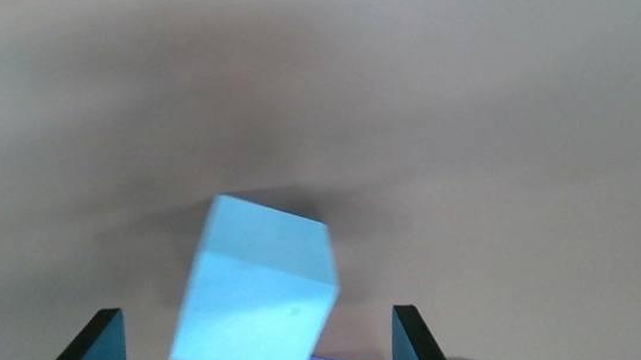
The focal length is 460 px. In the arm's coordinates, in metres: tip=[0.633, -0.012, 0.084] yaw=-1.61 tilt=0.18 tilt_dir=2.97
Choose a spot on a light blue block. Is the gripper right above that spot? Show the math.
Light blue block: at (260, 297)
Where the gripper would land: (267, 240)
Error right in the image ≈ -0.002 m
Error up in the image ≈ -0.021 m
Image right, in the arm's axes = (cos(yaw), sin(yaw)) = (cos(-1.61), sin(-1.61)) = (-0.039, -0.999)
Image up, in the arm's axes = (-sin(yaw), cos(yaw)) = (0.999, -0.039)
Move = error right × image right + error up × image up = -0.002 × (-0.039, -0.999) + (-0.021) × (0.999, -0.039) = (-0.021, 0.003) m
Goal = tip + move = (0.633, -0.012) + (-0.021, 0.003) = (0.612, -0.009) m
Distance to move = √((-0.021)² + 0.003²) = 0.021 m
Lined up (within 0.02 m)? 0.021 ≥ 0.02, so no
